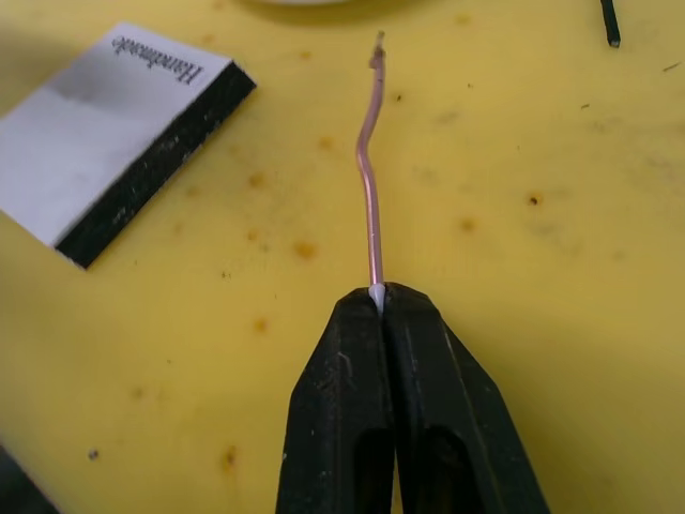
Give me the longest visible dimension of the black strip at pixel 172,149. 0.086 m.
Compute the depth of the black strip at pixel 172,149 in camera coordinates. About 0.140 m from the camera.
